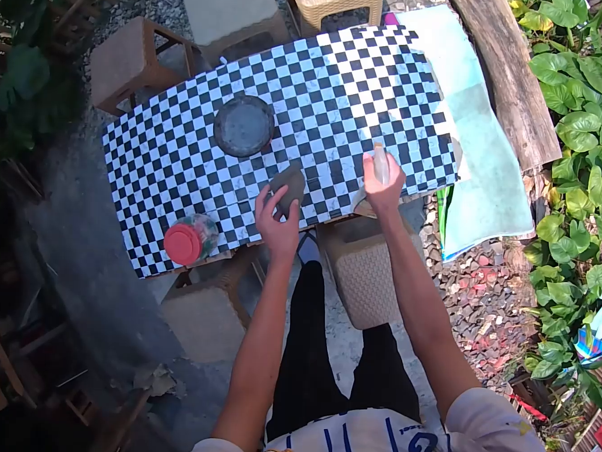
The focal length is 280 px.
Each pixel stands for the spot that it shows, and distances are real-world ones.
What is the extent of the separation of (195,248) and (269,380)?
42.7cm

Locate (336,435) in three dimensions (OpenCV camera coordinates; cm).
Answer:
(3.8, 27.2, 27.9)

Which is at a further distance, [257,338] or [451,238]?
[451,238]

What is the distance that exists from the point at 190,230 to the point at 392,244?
0.52m

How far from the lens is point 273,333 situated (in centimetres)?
45.0

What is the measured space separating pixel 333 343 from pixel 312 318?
571mm

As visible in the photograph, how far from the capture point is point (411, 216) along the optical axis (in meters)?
1.25

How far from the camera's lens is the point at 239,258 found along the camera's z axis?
41.03 inches

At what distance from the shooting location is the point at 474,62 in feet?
2.92

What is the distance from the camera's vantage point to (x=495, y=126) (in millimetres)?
882

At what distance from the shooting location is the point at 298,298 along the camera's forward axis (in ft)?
3.27

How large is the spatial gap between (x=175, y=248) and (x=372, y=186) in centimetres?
53.5

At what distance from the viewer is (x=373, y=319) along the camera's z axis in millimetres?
865

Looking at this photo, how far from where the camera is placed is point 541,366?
3.404 ft

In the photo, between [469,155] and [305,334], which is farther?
[469,155]

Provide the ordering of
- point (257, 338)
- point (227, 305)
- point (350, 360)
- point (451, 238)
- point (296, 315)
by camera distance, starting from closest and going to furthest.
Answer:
point (257, 338), point (227, 305), point (296, 315), point (451, 238), point (350, 360)

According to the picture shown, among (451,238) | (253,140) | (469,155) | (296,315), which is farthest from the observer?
(451,238)

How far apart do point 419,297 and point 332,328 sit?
3.415ft

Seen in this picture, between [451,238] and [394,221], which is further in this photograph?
[451,238]

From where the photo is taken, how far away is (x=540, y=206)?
95.9 centimetres

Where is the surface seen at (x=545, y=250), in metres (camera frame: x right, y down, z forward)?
(1.156, 0.129, 0.926)

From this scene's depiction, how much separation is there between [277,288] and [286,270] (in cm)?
4.1

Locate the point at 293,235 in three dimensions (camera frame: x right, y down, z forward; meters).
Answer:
(-0.015, 0.017, 0.525)
